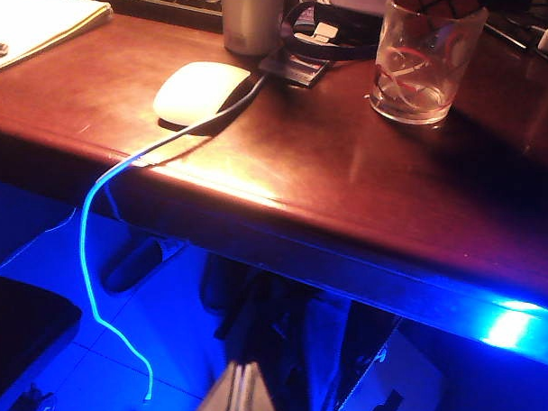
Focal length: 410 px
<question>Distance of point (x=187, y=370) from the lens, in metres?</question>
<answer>Depth: 0.973 metres.</answer>
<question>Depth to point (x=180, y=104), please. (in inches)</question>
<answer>Roughly 13.6 inches.</answer>
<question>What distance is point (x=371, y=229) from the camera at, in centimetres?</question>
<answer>Depth: 26.7 centimetres.</answer>
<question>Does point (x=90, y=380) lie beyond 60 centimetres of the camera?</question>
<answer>Yes</answer>
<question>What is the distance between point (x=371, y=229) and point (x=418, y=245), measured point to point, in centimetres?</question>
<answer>3.1 centimetres or so.</answer>
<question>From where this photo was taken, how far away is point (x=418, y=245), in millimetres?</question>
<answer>Roughly 259 millimetres from the viewpoint.</answer>
